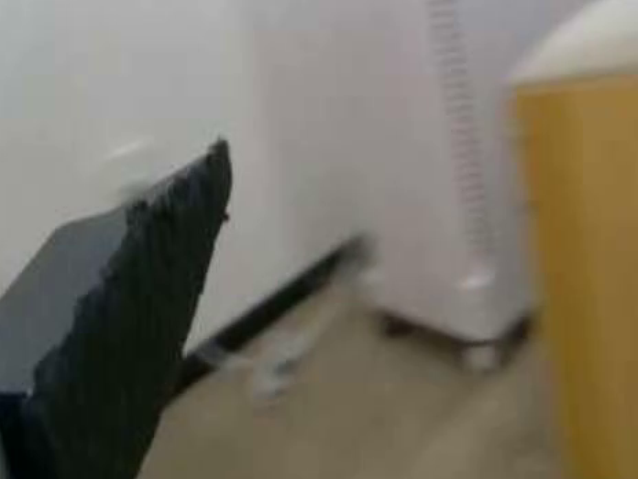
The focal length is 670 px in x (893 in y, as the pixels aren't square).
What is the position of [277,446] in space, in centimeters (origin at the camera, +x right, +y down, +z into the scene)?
(-6.0, 24.8, 112.7)

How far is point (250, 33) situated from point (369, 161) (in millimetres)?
411

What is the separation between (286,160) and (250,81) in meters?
0.151

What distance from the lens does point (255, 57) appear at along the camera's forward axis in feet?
4.695

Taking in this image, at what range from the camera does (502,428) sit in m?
0.956

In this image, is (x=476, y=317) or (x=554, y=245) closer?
(x=554, y=245)

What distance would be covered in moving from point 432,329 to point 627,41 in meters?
0.656

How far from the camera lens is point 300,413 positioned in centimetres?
118.1

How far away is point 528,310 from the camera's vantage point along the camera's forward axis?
114.1cm

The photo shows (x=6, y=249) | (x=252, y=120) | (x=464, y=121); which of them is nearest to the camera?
(x=464, y=121)

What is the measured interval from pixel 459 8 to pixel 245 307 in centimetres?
71.9

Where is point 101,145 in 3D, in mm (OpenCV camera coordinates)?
(-375, -129, 1264)

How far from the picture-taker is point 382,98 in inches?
42.23

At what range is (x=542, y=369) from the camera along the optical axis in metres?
1.031

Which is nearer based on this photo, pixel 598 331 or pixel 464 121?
pixel 598 331

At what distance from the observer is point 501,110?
1012 mm

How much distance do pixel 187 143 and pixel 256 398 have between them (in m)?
0.396

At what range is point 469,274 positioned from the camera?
102.3 cm

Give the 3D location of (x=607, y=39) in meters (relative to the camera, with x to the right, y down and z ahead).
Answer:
(0.320, -0.167, 0.687)

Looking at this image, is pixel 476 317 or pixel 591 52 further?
pixel 476 317

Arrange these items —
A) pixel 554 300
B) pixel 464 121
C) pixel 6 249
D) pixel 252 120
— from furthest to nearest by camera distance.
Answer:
pixel 252 120 > pixel 6 249 > pixel 464 121 > pixel 554 300

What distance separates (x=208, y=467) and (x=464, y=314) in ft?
1.483

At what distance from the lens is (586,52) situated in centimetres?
68.8
